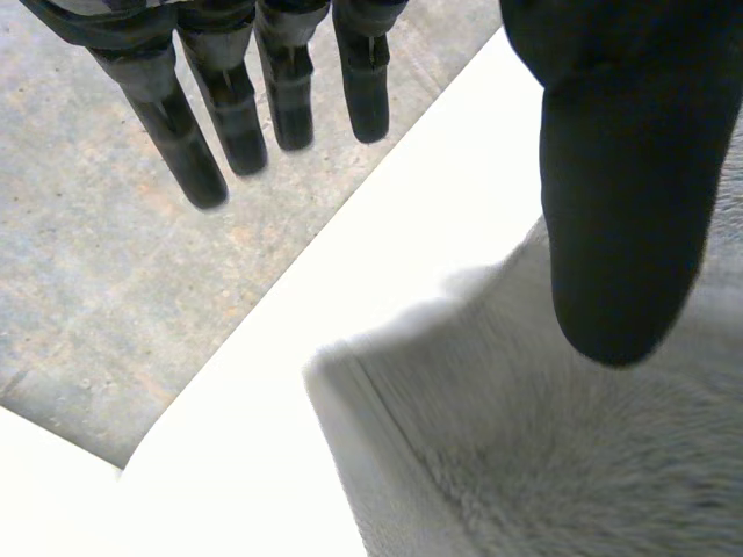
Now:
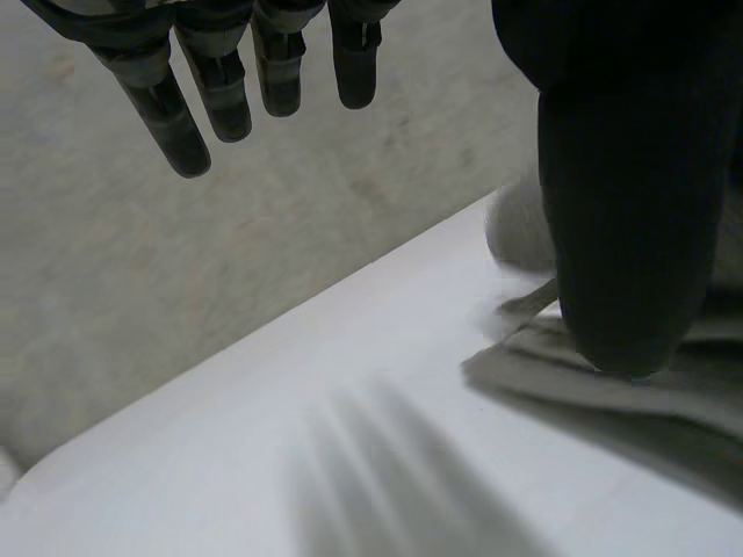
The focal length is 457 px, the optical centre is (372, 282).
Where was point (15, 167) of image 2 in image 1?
out of view
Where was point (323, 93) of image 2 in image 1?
out of view
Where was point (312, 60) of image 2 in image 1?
out of view
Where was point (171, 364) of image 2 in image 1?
[239, 299]
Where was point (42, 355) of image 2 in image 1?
[86, 331]
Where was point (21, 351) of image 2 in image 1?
[60, 333]
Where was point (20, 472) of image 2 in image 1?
[119, 468]
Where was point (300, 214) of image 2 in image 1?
[329, 61]
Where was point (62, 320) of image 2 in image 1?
[92, 283]
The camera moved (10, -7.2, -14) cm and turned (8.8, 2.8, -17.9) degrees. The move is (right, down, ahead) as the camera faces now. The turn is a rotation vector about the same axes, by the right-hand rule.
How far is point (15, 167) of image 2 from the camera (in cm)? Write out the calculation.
Same point in image 1: out of view, so can't triangulate
Estimated depth ≈ 55.2 cm
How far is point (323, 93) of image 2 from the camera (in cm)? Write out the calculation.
Same point in image 1: out of view, so can't triangulate
Estimated depth ≈ 65.9 cm
